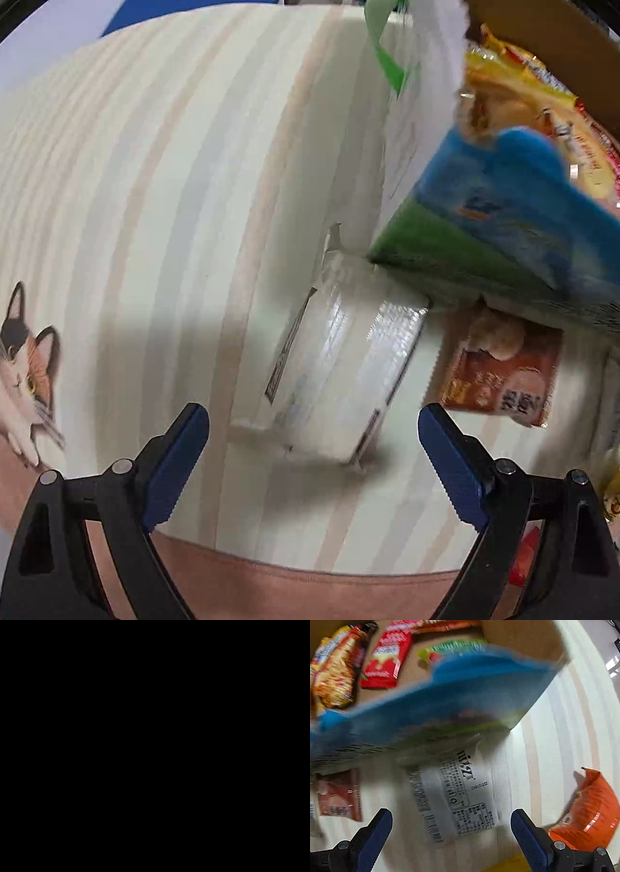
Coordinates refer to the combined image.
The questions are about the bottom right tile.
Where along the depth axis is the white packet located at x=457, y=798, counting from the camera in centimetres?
The range from the camera to the white packet located at x=457, y=798 is 16.2 centimetres.
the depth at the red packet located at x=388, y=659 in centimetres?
Measured from the camera, the red packet located at x=388, y=659 is 16.6 centimetres away.
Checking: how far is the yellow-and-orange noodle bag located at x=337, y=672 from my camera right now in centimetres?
Seen from the camera, the yellow-and-orange noodle bag located at x=337, y=672 lies at a depth of 15.1 centimetres.
